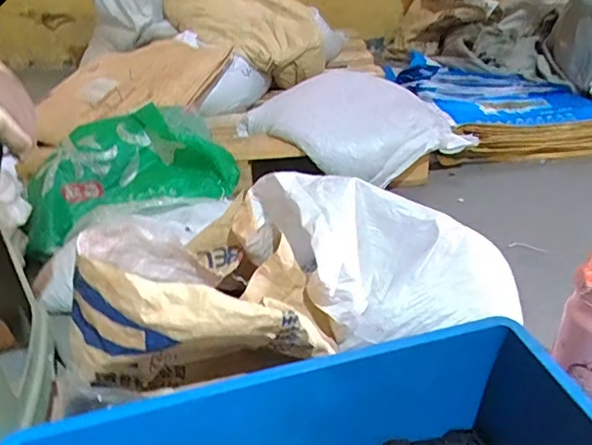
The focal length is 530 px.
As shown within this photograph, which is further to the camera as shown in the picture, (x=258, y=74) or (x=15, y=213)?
(x=258, y=74)

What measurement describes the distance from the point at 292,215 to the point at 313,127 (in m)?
0.41

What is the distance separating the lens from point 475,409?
0.69 m

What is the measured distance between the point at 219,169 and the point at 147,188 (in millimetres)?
156

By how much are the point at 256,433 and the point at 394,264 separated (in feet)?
1.09

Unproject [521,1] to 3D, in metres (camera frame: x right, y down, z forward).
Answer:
(0.892, -0.875, 2.105)

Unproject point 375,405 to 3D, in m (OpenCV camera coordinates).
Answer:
(0.100, 0.229, 0.667)

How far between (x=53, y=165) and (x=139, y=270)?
64.2cm

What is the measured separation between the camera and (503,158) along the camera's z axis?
1437mm

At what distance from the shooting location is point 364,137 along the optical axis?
125.5 cm

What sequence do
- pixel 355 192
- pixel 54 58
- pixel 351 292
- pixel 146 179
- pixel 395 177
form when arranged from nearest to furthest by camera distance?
pixel 351 292 → pixel 355 192 → pixel 146 179 → pixel 395 177 → pixel 54 58

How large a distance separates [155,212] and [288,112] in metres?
0.41

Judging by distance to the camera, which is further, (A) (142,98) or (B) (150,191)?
(A) (142,98)

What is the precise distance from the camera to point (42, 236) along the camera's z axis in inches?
44.33

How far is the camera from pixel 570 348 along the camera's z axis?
2.279 ft

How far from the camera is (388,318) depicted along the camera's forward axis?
80.4cm

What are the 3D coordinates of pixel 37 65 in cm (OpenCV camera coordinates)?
(-112.3, -68.0, 230.9)

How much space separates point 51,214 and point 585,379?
1.03 m

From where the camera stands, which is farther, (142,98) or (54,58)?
(54,58)

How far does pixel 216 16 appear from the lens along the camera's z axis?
1661mm

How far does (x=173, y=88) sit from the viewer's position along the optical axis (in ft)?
4.59

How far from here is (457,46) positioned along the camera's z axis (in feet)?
6.56

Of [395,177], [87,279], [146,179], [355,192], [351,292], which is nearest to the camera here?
[87,279]
